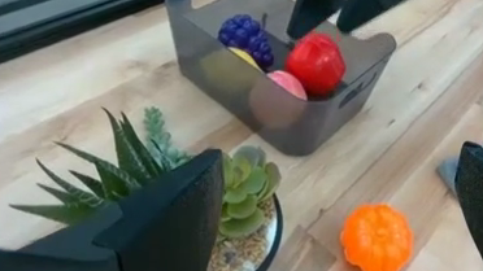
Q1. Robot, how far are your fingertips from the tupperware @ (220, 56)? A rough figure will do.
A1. around 11 in

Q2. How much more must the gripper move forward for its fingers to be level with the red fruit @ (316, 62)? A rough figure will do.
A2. around 12 in

